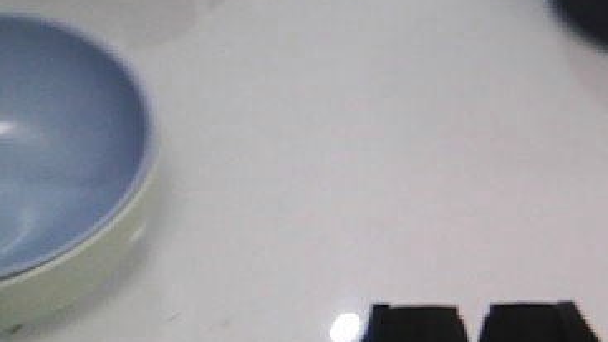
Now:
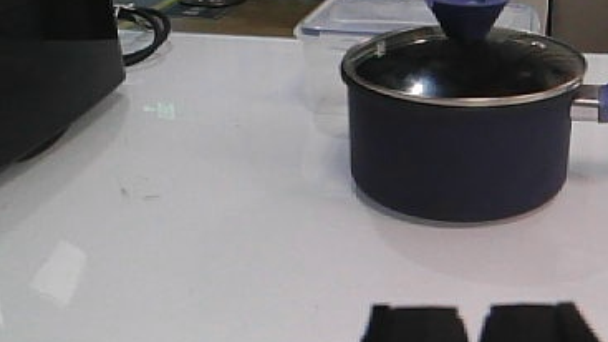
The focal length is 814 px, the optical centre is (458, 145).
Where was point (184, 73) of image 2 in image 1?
out of view
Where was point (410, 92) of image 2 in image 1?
out of view
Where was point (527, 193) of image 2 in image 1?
out of view
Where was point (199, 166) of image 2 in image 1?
out of view
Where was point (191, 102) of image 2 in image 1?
out of view
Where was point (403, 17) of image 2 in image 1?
out of view
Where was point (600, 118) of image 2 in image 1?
out of view
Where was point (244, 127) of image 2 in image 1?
out of view
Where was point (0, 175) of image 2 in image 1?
out of view
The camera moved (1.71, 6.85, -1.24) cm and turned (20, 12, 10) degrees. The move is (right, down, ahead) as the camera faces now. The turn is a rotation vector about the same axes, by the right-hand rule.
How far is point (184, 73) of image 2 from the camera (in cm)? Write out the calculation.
Same point in image 1: out of view, so can't triangulate
Depth ≈ 80.9 cm
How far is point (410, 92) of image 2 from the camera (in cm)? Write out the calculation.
Same point in image 1: out of view, so can't triangulate
Depth ≈ 52.8 cm
